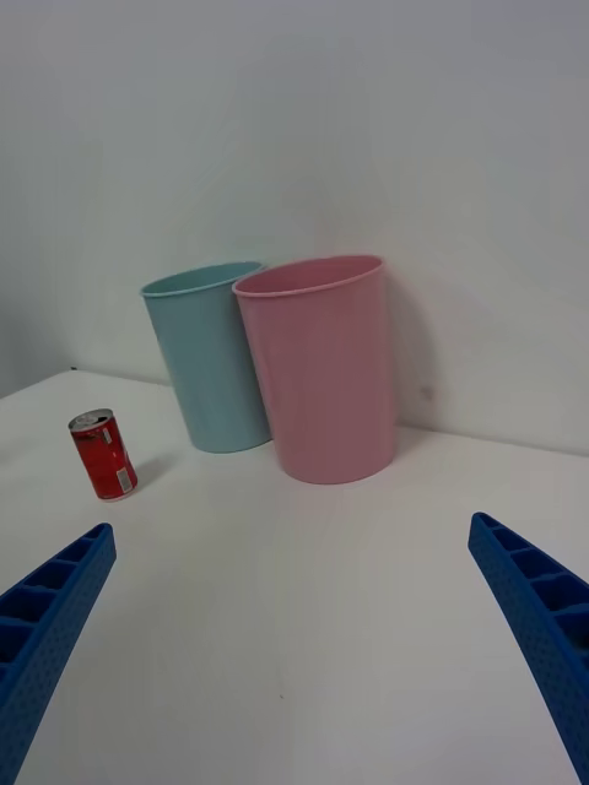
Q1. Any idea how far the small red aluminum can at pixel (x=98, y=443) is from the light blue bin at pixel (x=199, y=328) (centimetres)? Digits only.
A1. 17.6

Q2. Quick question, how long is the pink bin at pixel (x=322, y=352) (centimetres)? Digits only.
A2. 26.8

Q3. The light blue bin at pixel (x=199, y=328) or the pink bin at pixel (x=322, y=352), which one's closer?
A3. pink bin

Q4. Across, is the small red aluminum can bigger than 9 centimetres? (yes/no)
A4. no

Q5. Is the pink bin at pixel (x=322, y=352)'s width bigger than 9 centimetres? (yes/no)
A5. yes

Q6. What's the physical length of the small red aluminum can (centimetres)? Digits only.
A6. 10.8

